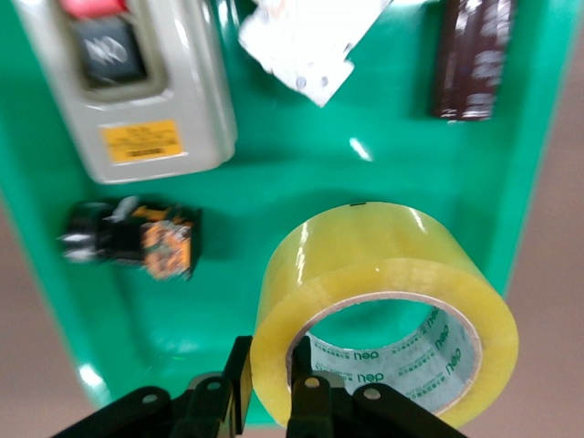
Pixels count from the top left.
what depth is pixel (527, 245) at
No need to be exact. 9 inches.
is the green tray at (301, 155) further away than 10 inches from cam
True or false? False.
So how far away from us is pixel (70, 281) in this picture? No need to be exact. 8 inches.
dist pixel (562, 286) to pixel (392, 69)? No need to be exact. 7 inches.
Work out how far pixel (562, 286) is from the camera's viewpoint. No need to be exact. 9 inches.
